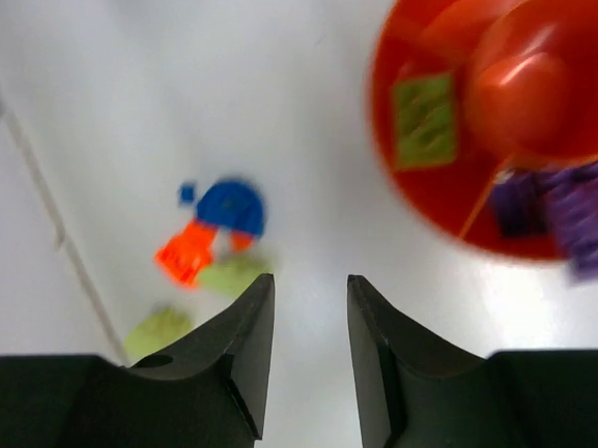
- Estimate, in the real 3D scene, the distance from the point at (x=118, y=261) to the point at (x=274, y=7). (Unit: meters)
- 0.246 meters
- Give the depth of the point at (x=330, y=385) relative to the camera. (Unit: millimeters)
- 315 millimeters
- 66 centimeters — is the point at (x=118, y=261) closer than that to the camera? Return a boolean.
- true
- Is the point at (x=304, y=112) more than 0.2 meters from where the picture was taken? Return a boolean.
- true
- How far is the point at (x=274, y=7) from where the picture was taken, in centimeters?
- 28.8 centimeters
